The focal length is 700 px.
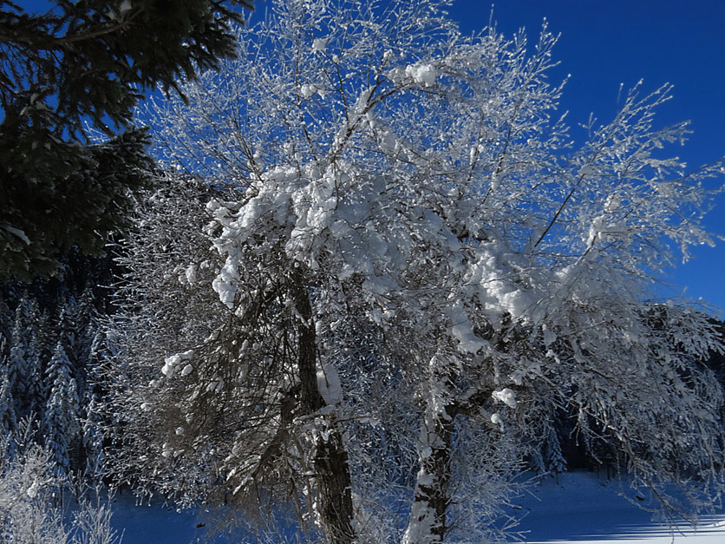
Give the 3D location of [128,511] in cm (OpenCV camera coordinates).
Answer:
(-1132, 1159, 3264)

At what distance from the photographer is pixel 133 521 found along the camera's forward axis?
31827 millimetres

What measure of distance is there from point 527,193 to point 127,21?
537 cm

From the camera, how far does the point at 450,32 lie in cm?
708

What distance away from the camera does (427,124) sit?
7885mm

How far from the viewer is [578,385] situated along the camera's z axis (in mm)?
7334

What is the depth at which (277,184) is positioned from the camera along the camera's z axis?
6.29m

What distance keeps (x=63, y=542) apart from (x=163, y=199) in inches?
158

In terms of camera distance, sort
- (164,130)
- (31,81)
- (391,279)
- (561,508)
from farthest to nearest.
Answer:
(561,508) → (164,130) → (391,279) → (31,81)

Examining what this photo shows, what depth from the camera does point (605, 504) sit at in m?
48.4

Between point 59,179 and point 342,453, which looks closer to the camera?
point 59,179

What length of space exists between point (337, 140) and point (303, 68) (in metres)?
0.92

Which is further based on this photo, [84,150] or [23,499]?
[23,499]

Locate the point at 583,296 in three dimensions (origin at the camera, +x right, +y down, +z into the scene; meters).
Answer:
(2.00, 0.23, 6.57)

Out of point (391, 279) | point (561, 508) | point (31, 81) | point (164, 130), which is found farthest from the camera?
point (561, 508)

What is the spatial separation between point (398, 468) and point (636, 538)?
82.8ft

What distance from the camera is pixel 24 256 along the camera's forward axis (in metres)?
3.70

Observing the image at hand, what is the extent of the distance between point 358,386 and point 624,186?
3.58m

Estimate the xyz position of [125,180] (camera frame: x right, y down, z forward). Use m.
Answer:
(-1.51, -0.58, 4.39)

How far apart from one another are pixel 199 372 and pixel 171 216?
5.70ft

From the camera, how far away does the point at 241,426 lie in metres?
7.14

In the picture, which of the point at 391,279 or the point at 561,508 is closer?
the point at 391,279

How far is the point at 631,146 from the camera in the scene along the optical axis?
24.7ft
